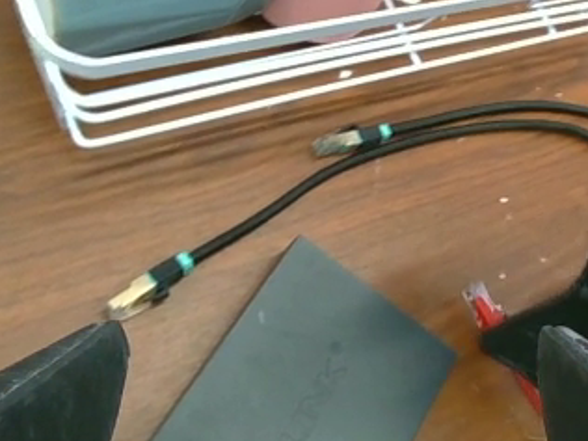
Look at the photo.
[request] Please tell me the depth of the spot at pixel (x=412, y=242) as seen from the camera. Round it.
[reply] The depth is 40 cm.
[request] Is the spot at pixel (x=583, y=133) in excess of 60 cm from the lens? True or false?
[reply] False.
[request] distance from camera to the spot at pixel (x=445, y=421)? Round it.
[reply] It's roughly 37 cm from the lens.
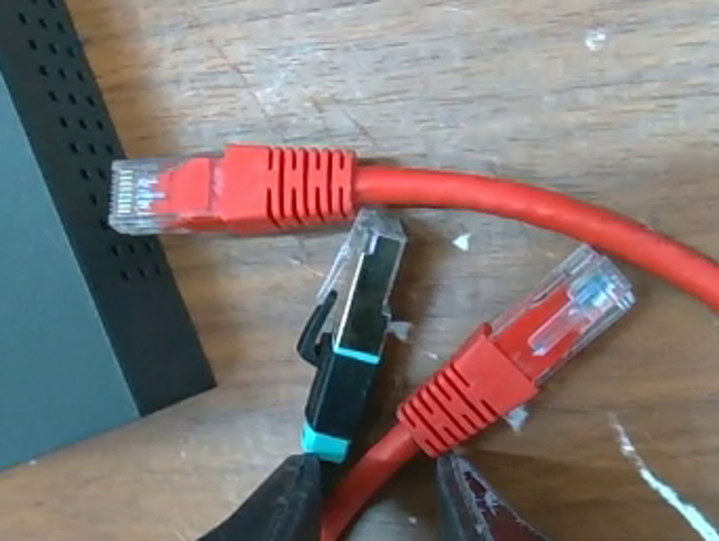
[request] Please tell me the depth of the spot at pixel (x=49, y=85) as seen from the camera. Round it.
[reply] The depth is 16 cm.
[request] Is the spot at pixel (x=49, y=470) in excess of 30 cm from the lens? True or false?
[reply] False.
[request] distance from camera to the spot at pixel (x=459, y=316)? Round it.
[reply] It's roughly 15 cm from the lens.
